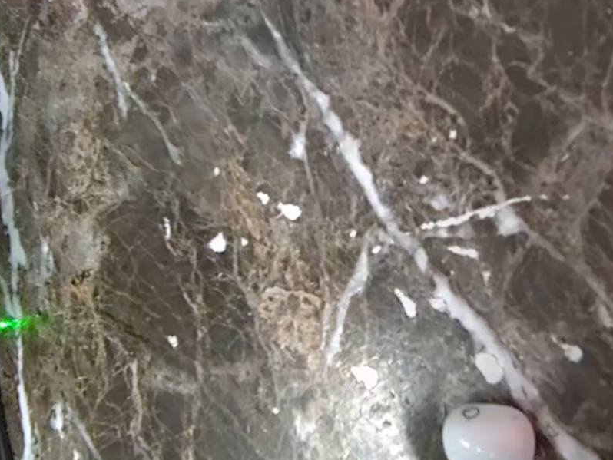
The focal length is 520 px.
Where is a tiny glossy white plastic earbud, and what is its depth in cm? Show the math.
Pixel: (488, 430)
Opposite edges: (441, 435), (534, 447)
Apparent size = √((534 − 441)² + (447 − 435)²) = 94 px
True size ≈ 2.2 cm
Depth = focal length × true size / apparent size = 520 × 2.2 / 94 = 12.2 cm
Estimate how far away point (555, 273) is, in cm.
12.9
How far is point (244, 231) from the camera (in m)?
0.174
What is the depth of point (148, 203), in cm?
19.6
